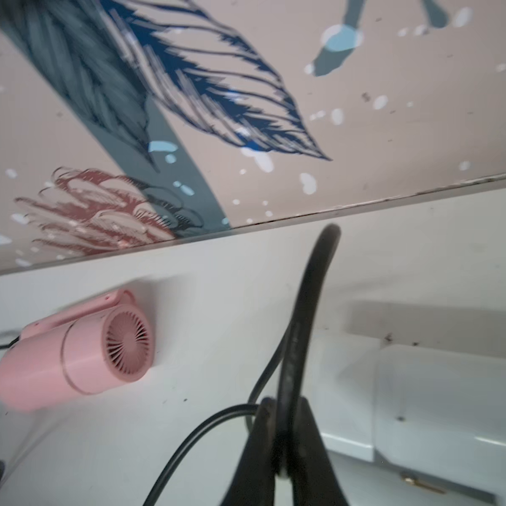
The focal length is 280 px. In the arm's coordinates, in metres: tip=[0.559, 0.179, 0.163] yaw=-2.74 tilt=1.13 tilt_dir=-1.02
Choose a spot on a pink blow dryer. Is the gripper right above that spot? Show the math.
Pink blow dryer: at (84, 350)
Going straight down, the gripper lands at: (341, 448)
Gap right in the image ≈ -0.195 m
Gap up in the image ≈ 0.060 m
Image right, in the arm's axes = (cos(yaw), sin(yaw)) = (cos(-2.74), sin(-2.74)) = (-0.920, -0.391)
Image up, in the arm's axes = (-sin(yaw), cos(yaw)) = (0.391, -0.920)
Move = gap right · image right + gap up · image up = -0.195 · (-0.920, -0.391) + 0.060 · (0.391, -0.920) = (0.203, 0.021) m
Target = tip + move = (0.559, 0.179) + (0.203, 0.021) = (0.762, 0.200) m
Length of the move = √(0.203² + 0.021²) = 0.204 m
Lined up (within 0.02 m)? 0.204 ≥ 0.02, so no
